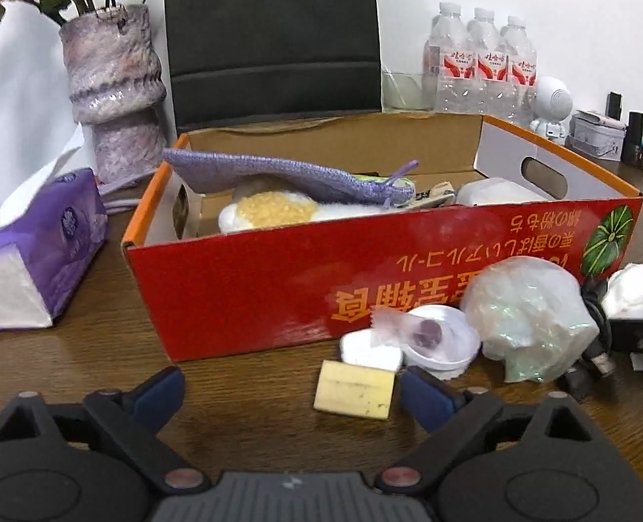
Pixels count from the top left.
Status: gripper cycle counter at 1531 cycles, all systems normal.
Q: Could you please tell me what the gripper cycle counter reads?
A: 1531 cycles
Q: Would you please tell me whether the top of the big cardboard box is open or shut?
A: The top of the box is open.
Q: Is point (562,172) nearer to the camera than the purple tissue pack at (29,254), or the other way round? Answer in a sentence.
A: Between the purple tissue pack at (29,254) and point (562,172), the lens is nearest to the purple tissue pack at (29,254).
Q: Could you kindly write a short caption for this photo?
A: A gripper faces a cluttered wooden table with a red box.
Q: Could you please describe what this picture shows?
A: A robot gripper's dark jaws face a wooden table holding a red cardboard box with assorted items inside, a purple tissue pack, a small yellowish block and a few plastic-wrapped items, with a vase and water bottles behind.
